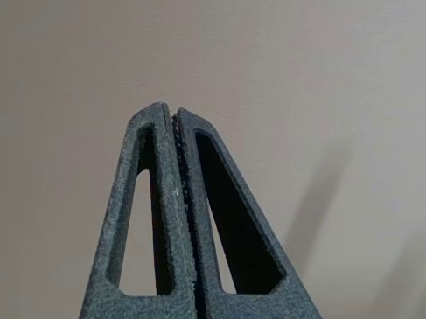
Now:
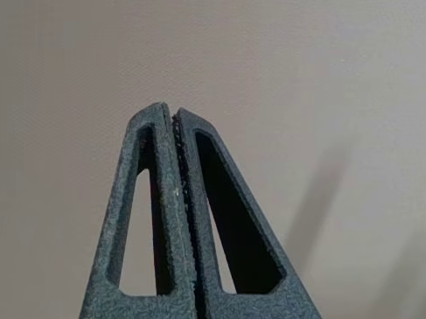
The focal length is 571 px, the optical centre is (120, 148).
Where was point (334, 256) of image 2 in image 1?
[334, 256]
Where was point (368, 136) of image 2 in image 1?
[367, 137]
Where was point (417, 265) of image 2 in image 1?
[416, 265]
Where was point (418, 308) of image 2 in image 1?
[417, 309]
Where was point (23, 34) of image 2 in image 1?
[23, 35]
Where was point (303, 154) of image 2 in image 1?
[303, 154]
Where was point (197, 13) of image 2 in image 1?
[197, 14]
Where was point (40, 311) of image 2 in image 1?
[40, 312]
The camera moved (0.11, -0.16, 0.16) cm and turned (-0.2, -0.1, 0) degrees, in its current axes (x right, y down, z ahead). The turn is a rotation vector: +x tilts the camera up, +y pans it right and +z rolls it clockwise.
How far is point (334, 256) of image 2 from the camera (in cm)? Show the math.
In image 1: (334, 256)
Lens distortion: small
With the camera's turn undone = (334, 256) rotated by (0.2, 0.1, 0) degrees = (335, 254)
Disparity in y = 254 - 256 = -2 px, too small to triangulate
Depth ~ 55.5 cm
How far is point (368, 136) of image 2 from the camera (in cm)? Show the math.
In image 1: (367, 137)
Lens distortion: small
With the camera's turn undone = (367, 137) rotated by (0.2, 0.1, 0) degrees = (368, 135)
Disparity in y = 135 - 136 = -1 px, too small to triangulate
Depth ~ 47.8 cm
